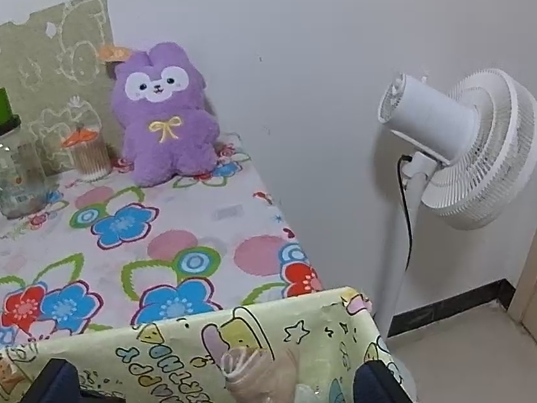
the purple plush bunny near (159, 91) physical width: 0.121 meters.
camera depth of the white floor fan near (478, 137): 0.498 meters.
